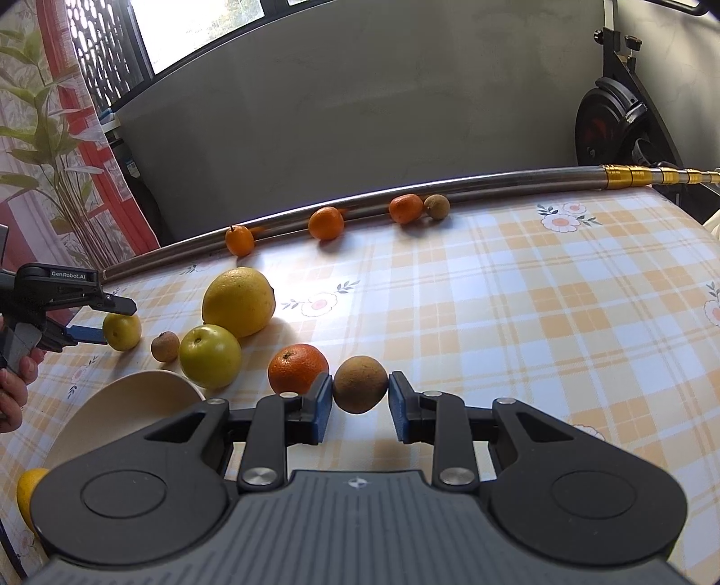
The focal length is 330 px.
depth from camera for pixel x=402, y=113
Answer in inches. 43.9
depth from camera for pixel x=322, y=226
Answer in inches. 13.6
depth from camera for the cream plate at x=134, y=396
Answer in inches. 8.4
depth from camera for the large yellow citrus at x=238, y=301
Answer in inches. 9.2
depth from camera for the metal pole at x=495, y=182
Answer in inches. 12.9
depth from camera for the green apple at x=209, y=355
Answer in inches. 8.1
From where this photo was taken, how far away is pixel x=412, y=348, in inches? 8.2
Tell me how much more distant pixel x=362, y=123 is than pixel x=416, y=276. Answer in inches. 35.3
